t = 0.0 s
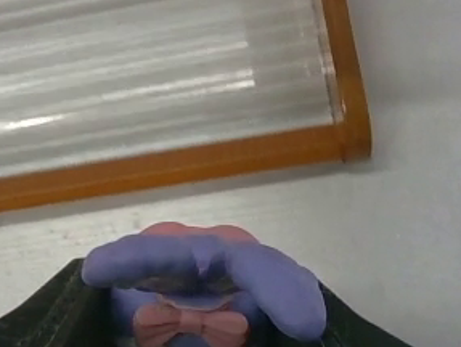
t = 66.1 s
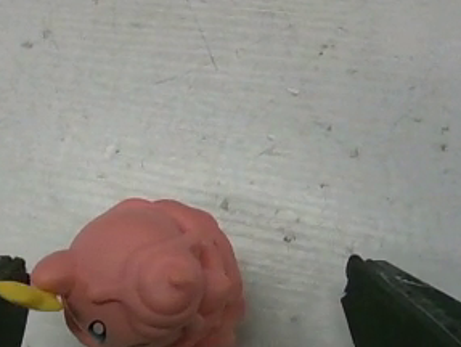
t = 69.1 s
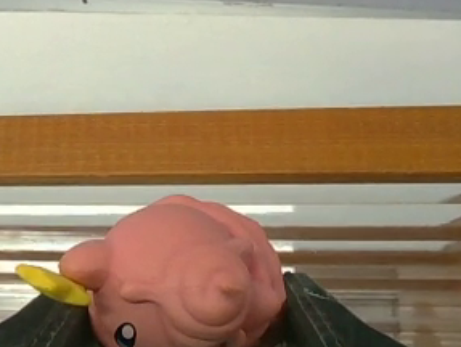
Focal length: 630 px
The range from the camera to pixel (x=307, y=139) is 17.2 centimeters.
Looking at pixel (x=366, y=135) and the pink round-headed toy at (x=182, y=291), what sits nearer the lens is the pink round-headed toy at (x=182, y=291).
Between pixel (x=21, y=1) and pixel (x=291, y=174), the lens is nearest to pixel (x=291, y=174).
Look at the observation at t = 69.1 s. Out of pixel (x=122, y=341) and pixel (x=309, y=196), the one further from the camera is pixel (x=309, y=196).
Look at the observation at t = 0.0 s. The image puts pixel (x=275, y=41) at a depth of 32.1 centimeters.
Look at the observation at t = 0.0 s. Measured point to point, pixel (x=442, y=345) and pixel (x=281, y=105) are 13.4 centimeters apart.
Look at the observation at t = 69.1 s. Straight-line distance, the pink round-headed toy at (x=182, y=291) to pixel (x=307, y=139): 8.6 centimeters.
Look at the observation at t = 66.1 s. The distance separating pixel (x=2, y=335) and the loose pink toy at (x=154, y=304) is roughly 4.2 centimeters.
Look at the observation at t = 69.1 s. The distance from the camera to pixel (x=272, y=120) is 17.5 centimeters.
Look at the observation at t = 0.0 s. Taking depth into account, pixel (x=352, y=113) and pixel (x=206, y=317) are 18.3 centimeters apart.
